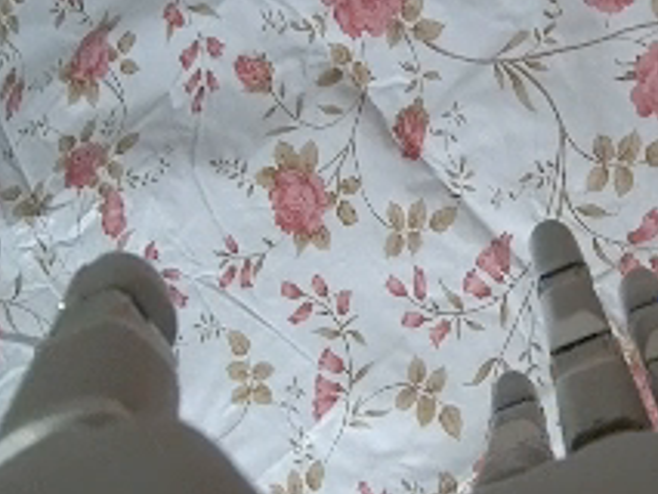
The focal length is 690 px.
When you look at this photo, can you tell me which of the two, pixel (171, 217) or pixel (400, 226), is positioned farther away from the camera that took it?

Pixel (171, 217)

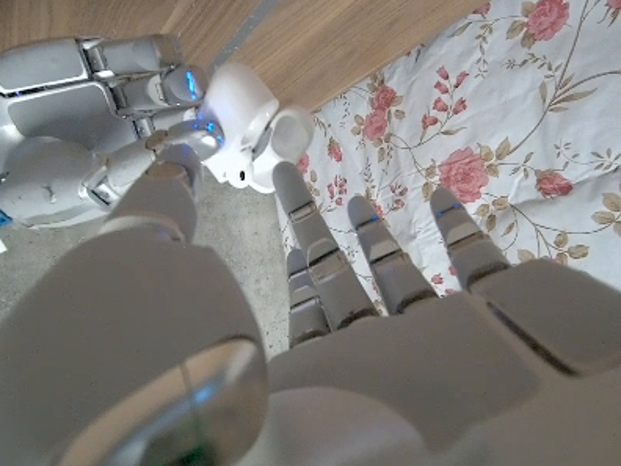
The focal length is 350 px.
When you look at this photo, can you tell me which of the two, pixel (615, 278) or pixel (363, 61), is positioned farther away from the camera that took it?

Pixel (363, 61)

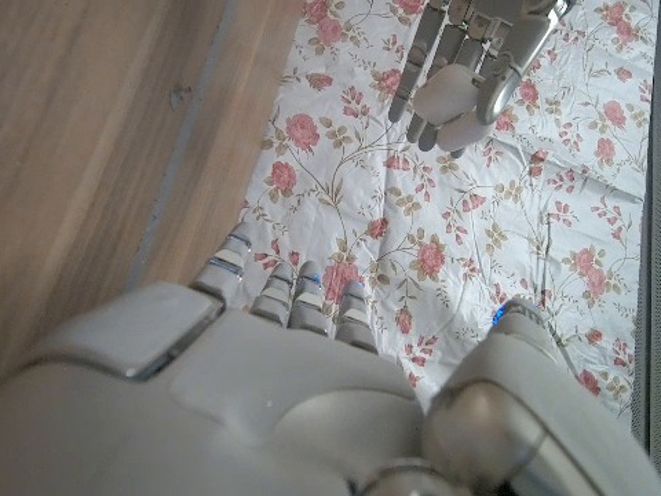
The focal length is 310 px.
When you look at this photo, can you tell me which of the two, pixel (76, 150) or pixel (514, 73), is positioned farther away from the camera that took it?

Pixel (514, 73)

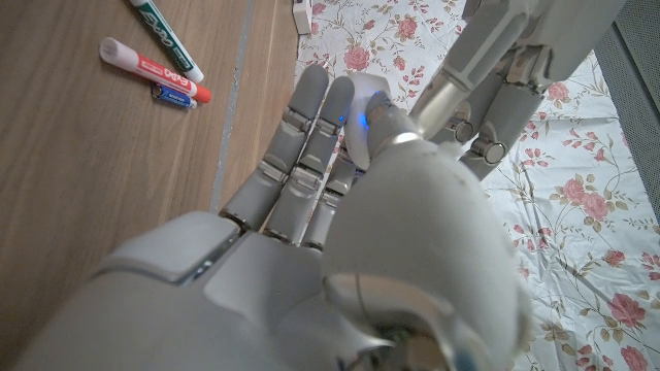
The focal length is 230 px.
When you look at this photo, can you tell me which of the two, pixel (483, 97) or pixel (204, 46), is positioned farther away from the camera that took it?

Pixel (204, 46)

